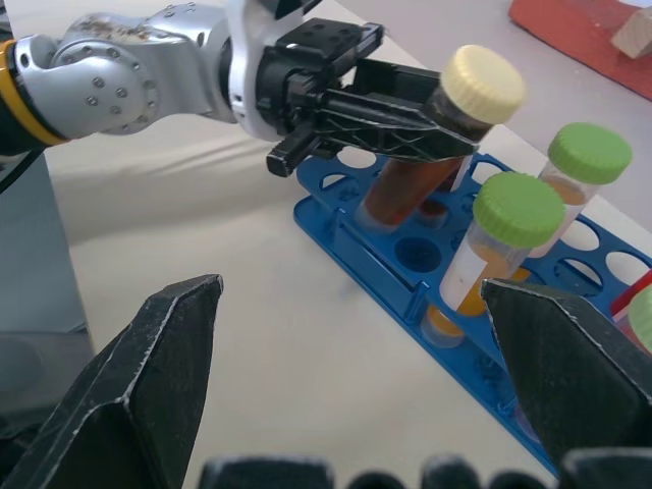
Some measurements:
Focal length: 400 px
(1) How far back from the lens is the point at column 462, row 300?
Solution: about 0.203 metres
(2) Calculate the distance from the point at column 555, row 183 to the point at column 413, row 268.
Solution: about 0.084 metres
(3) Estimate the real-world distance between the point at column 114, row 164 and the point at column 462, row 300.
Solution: about 0.285 metres
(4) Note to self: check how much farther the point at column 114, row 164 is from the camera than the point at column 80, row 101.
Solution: about 0.117 metres
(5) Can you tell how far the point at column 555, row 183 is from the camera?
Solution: about 0.200 metres
